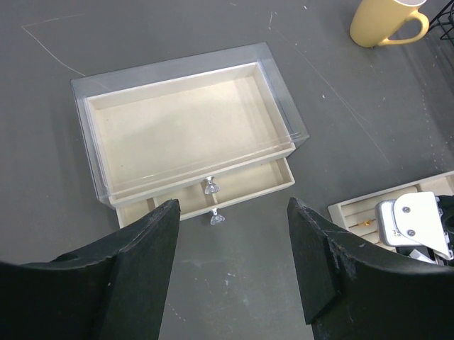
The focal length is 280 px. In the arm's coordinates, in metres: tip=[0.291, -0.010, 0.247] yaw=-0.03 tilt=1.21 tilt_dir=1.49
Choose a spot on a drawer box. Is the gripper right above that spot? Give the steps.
Drawer box: at (245, 184)
Spot straight below the gripper: (210, 242)
Offset right in the picture ≈ 0.046 m
Offset up in the picture ≈ 0.079 m
Picture right, in the arm's axes = (cos(yaw), sin(yaw)) = (cos(-0.03), sin(-0.03)) = (1.000, -0.030)
Picture up, in the arm's axes = (-sin(yaw), cos(yaw)) = (0.030, 1.000)
Move = offset right × picture right + offset up × picture up = 0.046 × (1.000, -0.030) + 0.079 × (0.030, 1.000) = (0.048, 0.078) m
Goal = tip + move = (0.291, -0.010) + (0.048, 0.078) = (0.339, 0.068) m
Distance to move = √(0.048² + 0.078²) = 0.092 m
Lined up (within 0.02 m)? 0.092 ≥ 0.02, so no
